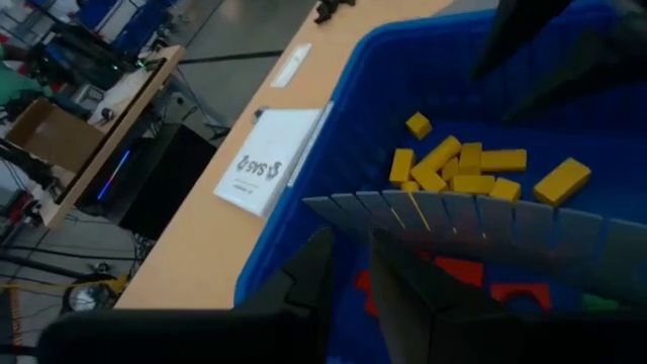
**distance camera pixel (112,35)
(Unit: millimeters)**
Estimated at 4286 millimeters.

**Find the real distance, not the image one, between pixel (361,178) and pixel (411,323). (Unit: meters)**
Roughly 0.441 meters in a straight line.

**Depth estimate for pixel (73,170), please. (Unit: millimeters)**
It's about 1743 millimeters away.

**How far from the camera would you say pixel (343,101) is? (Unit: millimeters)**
About 445 millimeters.

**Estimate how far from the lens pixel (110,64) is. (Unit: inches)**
It's 87.0 inches away.

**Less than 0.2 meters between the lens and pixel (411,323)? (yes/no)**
yes

